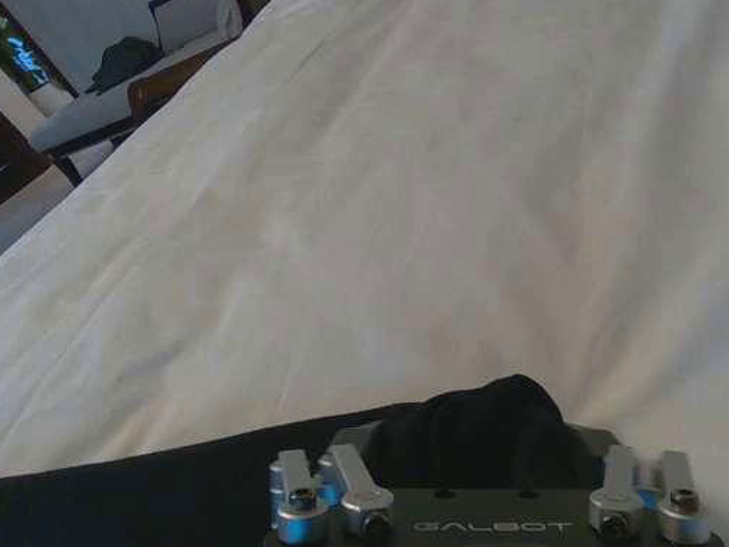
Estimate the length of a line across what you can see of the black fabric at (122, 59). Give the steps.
Actual span ≈ 40.3 cm
Edge pixels: (91, 77), (153, 43)
Span in pixels = sqrt((153 - 91)^2 + (77 - 43)^2) = 71 px
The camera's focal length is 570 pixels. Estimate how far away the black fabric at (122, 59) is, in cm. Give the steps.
Depth = focal length * actual span / span in pixels = 570 * 40.3 / 71 = 323.5 cm
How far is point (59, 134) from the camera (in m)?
3.137
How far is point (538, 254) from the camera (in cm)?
26.1
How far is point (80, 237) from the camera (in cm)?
54.0
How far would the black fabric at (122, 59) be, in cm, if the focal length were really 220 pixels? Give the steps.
Depth = focal length * actual span / span in pixels = 220 * 40.3 / 71 = 124.9 cm
